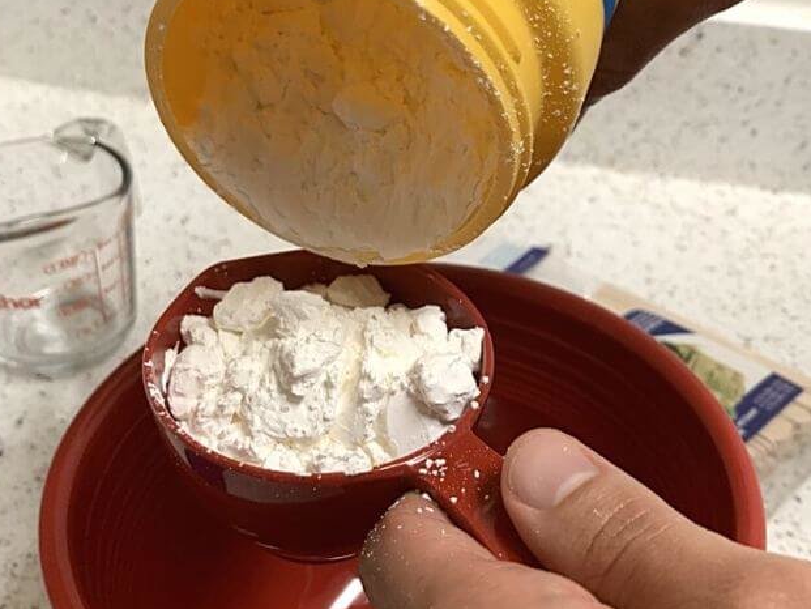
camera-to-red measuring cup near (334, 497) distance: 44.2 centimetres
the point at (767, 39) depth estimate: 65.4 centimetres
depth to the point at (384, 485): 44.1 centimetres
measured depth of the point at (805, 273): 65.7 centimetres
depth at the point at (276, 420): 45.1 centimetres
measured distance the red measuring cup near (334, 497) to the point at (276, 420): 2.6 centimetres
